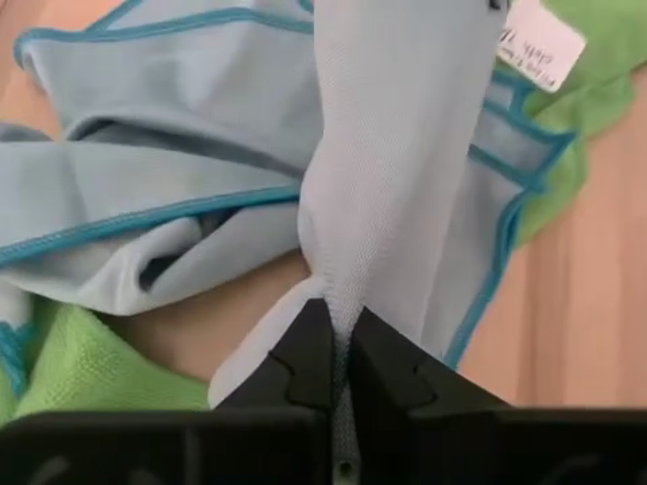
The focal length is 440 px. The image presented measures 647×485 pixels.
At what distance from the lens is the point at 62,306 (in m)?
0.164

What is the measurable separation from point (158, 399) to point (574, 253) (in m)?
0.203

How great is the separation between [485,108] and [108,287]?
0.190 meters

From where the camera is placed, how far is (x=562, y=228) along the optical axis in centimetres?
22.3

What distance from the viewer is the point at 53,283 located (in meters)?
0.154

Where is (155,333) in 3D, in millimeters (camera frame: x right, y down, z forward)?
(-76, 41, 191)

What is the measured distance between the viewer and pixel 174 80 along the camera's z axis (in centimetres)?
20.6

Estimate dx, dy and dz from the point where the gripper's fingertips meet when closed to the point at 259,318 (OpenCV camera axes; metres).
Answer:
(-0.032, 0.015, 0.088)

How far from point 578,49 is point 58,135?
26.8 cm

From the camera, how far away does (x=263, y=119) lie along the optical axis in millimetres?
209

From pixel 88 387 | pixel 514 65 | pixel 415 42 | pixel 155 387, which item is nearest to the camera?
pixel 415 42

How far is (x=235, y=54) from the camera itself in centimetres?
21.3

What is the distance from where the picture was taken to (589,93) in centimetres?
23.1

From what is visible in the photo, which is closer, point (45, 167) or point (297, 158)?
point (45, 167)

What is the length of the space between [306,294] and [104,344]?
0.306ft

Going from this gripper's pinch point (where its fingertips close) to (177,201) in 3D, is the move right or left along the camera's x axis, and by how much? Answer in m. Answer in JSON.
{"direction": "left", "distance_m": 0.061}

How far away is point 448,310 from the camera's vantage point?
204mm

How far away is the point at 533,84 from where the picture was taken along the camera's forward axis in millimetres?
225

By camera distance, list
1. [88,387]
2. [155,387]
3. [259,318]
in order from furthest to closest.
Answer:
1. [259,318]
2. [155,387]
3. [88,387]

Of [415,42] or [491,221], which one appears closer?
[415,42]

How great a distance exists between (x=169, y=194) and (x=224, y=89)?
0.068 metres

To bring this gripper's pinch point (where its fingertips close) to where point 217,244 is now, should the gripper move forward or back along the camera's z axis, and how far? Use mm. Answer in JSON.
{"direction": "forward", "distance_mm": 61}

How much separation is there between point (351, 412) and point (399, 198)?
1.99 inches

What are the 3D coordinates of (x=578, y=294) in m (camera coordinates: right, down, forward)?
(0.121, 0.025, 0.215)

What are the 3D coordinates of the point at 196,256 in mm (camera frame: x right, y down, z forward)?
(-49, 5, 165)

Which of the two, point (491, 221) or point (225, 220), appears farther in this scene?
point (491, 221)

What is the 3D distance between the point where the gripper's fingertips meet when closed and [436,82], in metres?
0.068
